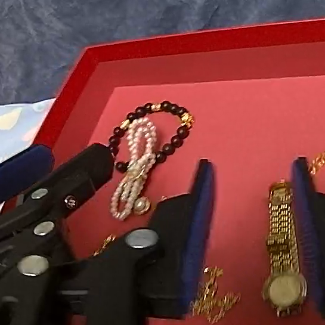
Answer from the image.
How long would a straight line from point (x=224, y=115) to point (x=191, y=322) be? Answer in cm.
Roughly 13.9 cm in a straight line.
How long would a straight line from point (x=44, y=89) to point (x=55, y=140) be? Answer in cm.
Roughly 83.2 cm in a straight line.
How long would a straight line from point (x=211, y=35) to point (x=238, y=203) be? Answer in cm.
Roughly 11.1 cm in a straight line.
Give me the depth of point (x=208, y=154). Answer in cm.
The depth is 24.0 cm.
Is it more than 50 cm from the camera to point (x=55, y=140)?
No
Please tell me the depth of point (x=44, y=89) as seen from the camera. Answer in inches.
Looks like 40.8 in.
